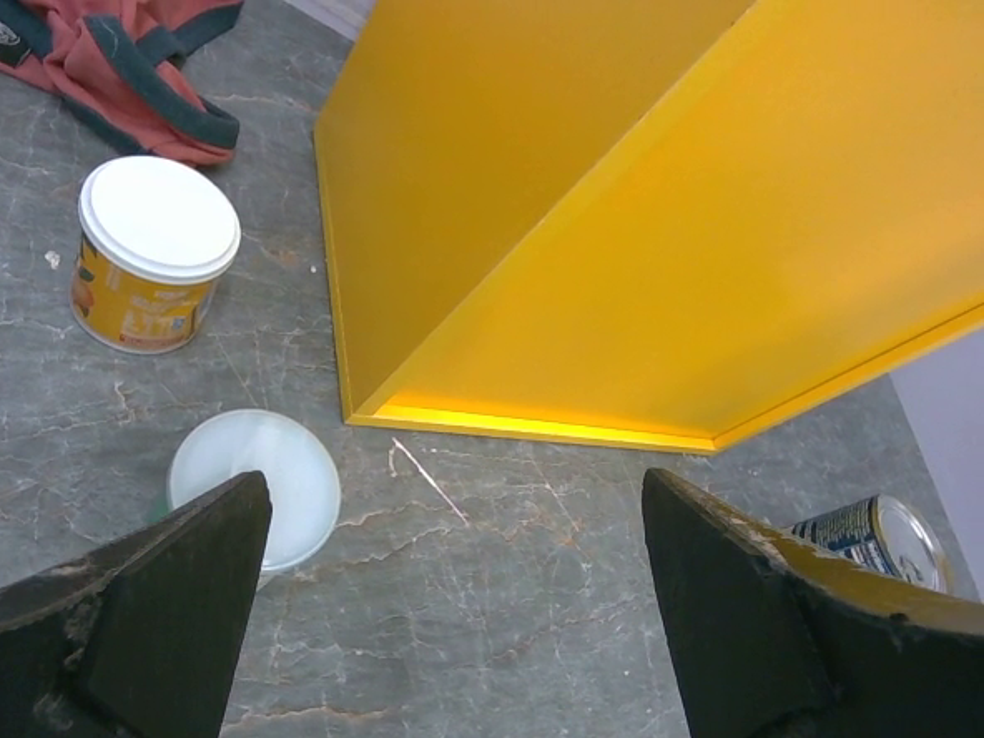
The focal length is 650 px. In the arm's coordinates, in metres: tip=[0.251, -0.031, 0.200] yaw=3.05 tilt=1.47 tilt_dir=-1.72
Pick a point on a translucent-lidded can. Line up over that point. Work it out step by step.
Translucent-lidded can: pixel (878, 532)
Spot straight below the gripper: (227, 645)
Error right in the image ≈ 0.393 m
Error up in the image ≈ 0.094 m
Image right, in the arm's axes = (cos(yaw), sin(yaw)) = (cos(3.05), sin(3.05)) = (-0.996, 0.091)
Image up, in the arm's axes = (-sin(yaw), cos(yaw)) = (-0.091, -0.996)
Move = error right * image right + error up * image up = 0.393 * (-0.996, 0.091) + 0.094 * (-0.091, -0.996) = (-0.400, -0.058) m
Target = tip + move = (0.251, -0.031) + (-0.400, -0.058) = (-0.149, -0.089) m
Distance to move = sqrt((-0.400)^2 + (-0.058)^2) = 0.404 m
Lined up to begin with (within 0.02 m)? 0.404 >= 0.02, so no
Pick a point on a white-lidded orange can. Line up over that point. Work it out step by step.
White-lidded orange can: pixel (162, 231)
Spot straight below the gripper: (227, 645)
Error right in the image ≈ -0.077 m
Error up in the image ≈ 0.150 m
Image right, in the arm's axes = (cos(yaw), sin(yaw)) = (cos(3.05), sin(3.05)) = (-0.996, 0.091)
Image up, in the arm's axes = (-sin(yaw), cos(yaw)) = (-0.091, -0.996)
Move = error right * image right + error up * image up = -0.077 * (-0.996, 0.091) + 0.150 * (-0.091, -0.996) = (0.063, -0.156) m
Target = tip + move = (0.251, -0.031) + (0.063, -0.156) = (0.314, -0.187) m
Distance to move = sqrt(0.063^2 + (-0.156)^2) = 0.168 m
Lined up to begin with (within 0.02 m)? 0.168 >= 0.02, so no
